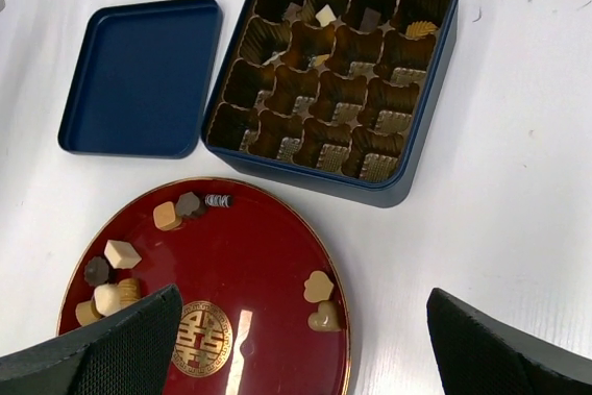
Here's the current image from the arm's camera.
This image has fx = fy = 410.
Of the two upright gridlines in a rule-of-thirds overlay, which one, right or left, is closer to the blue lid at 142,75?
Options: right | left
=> left
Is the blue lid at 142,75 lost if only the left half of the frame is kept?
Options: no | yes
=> no
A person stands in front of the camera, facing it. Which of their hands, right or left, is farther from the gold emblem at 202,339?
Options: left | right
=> left
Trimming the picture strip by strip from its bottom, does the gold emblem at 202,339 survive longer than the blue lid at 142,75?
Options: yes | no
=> no
